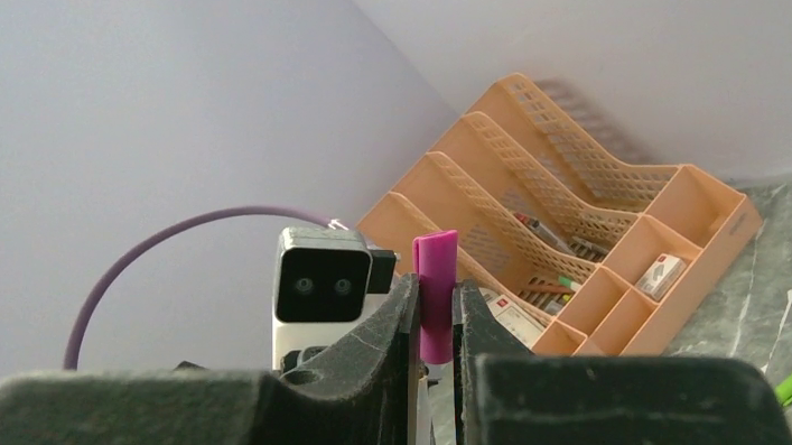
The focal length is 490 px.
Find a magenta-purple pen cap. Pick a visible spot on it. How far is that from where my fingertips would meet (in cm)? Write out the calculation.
Where the fingertips would meet: pixel (442, 291), depth ≈ 14.9 cm
Magenta-purple pen cap: pixel (434, 246), depth ≈ 14.4 cm
Ahead = object depth - fingertip depth = 14.4 - 14.9 = -0.5 cm
Right of the fingertips ≈ -0.2 cm
Down from the fingertips ≈ -1.4 cm
Distance = √(ahead² + right² + down²) = √((-0.5)² + (-0.2)² + (-1.4)²) = 1.5 cm
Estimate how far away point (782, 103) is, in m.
0.533
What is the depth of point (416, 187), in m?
0.726
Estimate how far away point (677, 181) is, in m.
0.570
